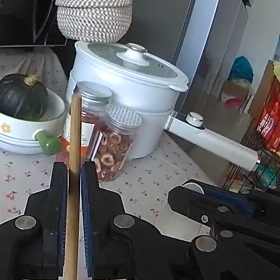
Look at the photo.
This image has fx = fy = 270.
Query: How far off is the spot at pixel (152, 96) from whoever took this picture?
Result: approx. 449mm
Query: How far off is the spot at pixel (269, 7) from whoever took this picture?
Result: approx. 2584mm
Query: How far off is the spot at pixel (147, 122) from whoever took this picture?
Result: approx. 477mm
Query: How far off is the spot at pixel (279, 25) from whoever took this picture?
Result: approx. 2583mm
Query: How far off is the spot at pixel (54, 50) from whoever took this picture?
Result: approx. 734mm
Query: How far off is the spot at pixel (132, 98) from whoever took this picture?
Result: approx. 441mm
